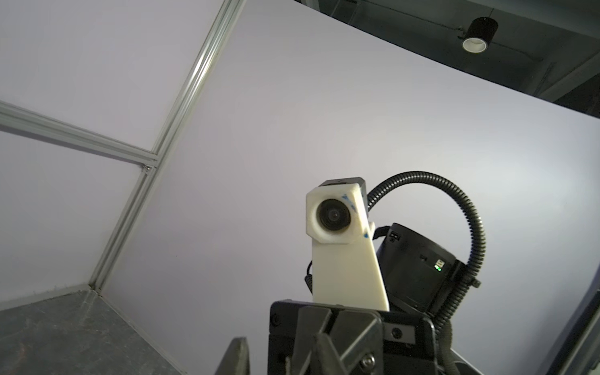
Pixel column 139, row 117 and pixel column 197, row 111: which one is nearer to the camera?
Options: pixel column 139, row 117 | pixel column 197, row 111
pixel column 139, row 117

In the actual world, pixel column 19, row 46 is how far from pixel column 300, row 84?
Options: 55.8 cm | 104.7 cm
55.8 cm

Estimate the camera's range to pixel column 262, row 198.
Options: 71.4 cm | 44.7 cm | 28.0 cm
71.4 cm

